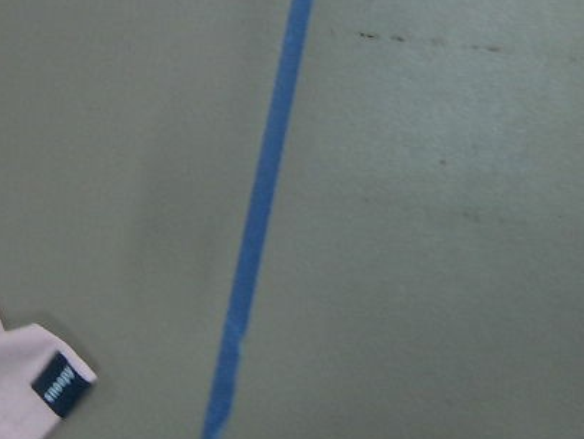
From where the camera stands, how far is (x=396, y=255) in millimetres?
284

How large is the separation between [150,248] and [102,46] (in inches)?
4.16

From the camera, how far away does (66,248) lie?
0.30 m

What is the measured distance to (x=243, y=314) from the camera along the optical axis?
0.927ft

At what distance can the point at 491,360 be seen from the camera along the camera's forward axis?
270mm

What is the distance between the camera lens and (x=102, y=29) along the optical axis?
1.061 ft

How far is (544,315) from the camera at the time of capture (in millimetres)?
273

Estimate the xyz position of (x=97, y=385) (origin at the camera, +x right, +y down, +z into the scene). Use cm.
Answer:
(-8.2, 6.9, 28.0)

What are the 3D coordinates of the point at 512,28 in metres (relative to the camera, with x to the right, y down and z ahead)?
(0.102, -0.088, 0.306)

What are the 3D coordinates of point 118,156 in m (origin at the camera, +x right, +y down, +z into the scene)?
(-0.080, -0.029, 0.305)

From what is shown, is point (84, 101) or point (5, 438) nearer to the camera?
point (5, 438)

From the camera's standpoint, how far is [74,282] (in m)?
0.29

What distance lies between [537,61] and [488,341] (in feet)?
0.42

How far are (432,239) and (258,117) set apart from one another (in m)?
0.10

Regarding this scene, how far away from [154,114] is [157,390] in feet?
0.41

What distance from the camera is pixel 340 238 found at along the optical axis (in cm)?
28.7

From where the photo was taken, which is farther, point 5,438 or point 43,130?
point 43,130

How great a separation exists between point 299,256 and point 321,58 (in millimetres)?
95

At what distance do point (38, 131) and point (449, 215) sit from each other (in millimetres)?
194

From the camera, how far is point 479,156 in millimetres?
292
